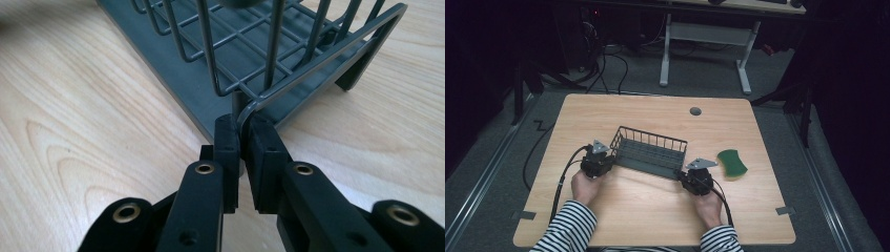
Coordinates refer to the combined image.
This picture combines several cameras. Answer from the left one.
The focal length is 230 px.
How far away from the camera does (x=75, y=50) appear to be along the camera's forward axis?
19.1 cm

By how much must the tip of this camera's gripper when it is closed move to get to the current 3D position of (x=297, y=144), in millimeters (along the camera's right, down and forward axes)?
(35, 2, 19)

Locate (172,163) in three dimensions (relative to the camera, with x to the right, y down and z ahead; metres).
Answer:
(-0.028, 0.021, 0.131)

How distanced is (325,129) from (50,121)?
0.588 ft

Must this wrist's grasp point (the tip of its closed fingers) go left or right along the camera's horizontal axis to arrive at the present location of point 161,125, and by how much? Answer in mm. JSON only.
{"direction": "left", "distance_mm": 47}

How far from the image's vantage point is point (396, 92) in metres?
0.144

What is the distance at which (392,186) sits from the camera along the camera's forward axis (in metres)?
0.115

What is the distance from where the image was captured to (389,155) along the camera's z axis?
12.4 cm

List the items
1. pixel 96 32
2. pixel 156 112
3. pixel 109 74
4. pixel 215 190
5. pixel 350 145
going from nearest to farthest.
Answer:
pixel 215 190 < pixel 350 145 < pixel 156 112 < pixel 109 74 < pixel 96 32

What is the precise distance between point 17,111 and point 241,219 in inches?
6.78

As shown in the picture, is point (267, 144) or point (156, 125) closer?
point (267, 144)

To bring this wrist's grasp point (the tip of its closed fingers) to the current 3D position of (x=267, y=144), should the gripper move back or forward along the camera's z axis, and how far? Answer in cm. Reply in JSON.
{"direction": "back", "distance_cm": 3.7}

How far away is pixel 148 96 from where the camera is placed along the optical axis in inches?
6.23

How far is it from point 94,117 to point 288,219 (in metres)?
0.139

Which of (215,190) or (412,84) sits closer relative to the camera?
(215,190)

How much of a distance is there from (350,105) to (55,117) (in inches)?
7.70

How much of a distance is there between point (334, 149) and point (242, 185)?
0.058m

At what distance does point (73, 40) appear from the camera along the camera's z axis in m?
0.198

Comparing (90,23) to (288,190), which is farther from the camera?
(90,23)

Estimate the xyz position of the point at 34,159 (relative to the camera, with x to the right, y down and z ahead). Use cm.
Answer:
(-11.6, 2.1, 14.0)

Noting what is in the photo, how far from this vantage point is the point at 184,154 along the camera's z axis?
0.134 metres

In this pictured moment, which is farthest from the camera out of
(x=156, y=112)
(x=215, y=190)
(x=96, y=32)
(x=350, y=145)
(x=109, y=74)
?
(x=96, y=32)

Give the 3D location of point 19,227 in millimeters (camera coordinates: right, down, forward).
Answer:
(-107, 53, 120)

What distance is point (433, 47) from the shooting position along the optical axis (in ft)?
0.530

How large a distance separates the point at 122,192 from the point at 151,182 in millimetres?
17

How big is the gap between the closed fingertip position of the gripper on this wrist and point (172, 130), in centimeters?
5.0

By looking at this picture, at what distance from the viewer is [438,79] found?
0.482ft
